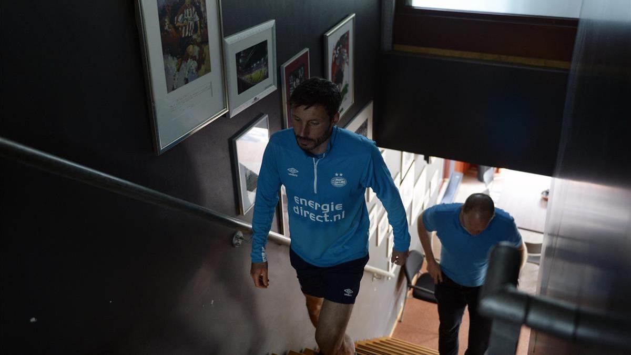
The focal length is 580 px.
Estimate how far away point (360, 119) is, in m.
5.18
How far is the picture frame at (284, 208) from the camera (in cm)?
378.3
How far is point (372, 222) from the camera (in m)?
6.16
